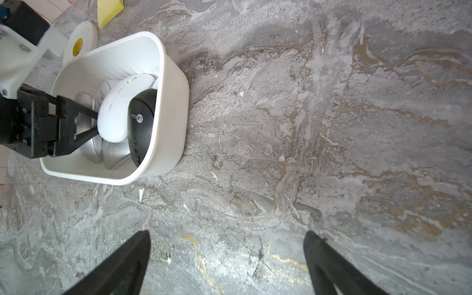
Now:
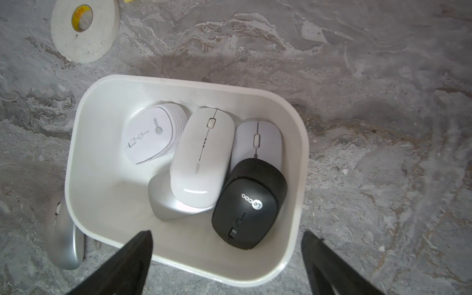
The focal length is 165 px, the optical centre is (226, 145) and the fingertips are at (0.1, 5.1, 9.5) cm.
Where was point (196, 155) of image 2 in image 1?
[112, 99]
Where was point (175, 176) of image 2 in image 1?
[99, 120]
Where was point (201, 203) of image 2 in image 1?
[117, 136]
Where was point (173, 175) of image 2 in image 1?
[98, 120]
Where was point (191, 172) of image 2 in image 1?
[106, 111]
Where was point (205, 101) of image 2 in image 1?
[129, 67]
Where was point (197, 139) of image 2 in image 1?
[116, 90]
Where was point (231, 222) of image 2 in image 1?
[132, 144]
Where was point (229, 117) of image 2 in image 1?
[151, 76]
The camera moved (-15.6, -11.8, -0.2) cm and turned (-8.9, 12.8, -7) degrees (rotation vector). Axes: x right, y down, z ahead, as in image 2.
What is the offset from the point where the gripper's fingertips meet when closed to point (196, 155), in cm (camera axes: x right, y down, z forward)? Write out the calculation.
In image 1: (112, 99)
Lens distortion: small
Without the rotation = (112, 99) rotated by (8.9, -12.8, 7) degrees = (45, 35)
Shift in x = 45 - 196 = -151 px
Pixels from centre = 45 - 226 = -181 px
Depth = (focal length * move right - pixels from centre * move ahead) / shift = (165 * (-15.6) - (-181) * (-0.2)) / (-151) = (-2574 - 36.2) / (-151) = -2610.2 / (-151) = 17.3 cm
Right of the camera = (x - centre x) * depth / focal length = (196 - 226) * 17.3 / 165 = -3.1 cm
Down from the camera = (y - centre y) * depth / focal length = (155 - 145) * 17.3 / 165 = 1.0 cm
From the fingertips = (right, down, depth) - fingertips = (-3.1, 1.0, 17.3) - (0.1, 5.1, 9.5) = (-3.2, -4.1, 7.8) cm
Between the fingers? no
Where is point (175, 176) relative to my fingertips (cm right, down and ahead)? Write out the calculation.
In image 1: (99, 120)
Lens distortion: small
Without the rotation = (99, 120) rotated by (8.9, -12.8, 7) degrees = (25, 60)
Shift in x = 25 - 175 = -150 px
Pixels from centre = 25 - 226 = -201 px
Depth = (focal length * move right - pixels from centre * move ahead) / shift = (165 * (-15.6) - (-201) * (-0.2)) / (-150) = (-2574 - 40.2) / (-150) = -2614.2 / (-150) = 17.4 cm
Right of the camera: about -5.4 cm
Down from the camera: about 3.1 cm
From the fingertips = (right, down, depth) - fingertips = (-5.4, 3.1, 17.4) - (0.1, 5.1, 9.5) = (-5.5, -2.0, 7.9) cm
Between the fingers? no
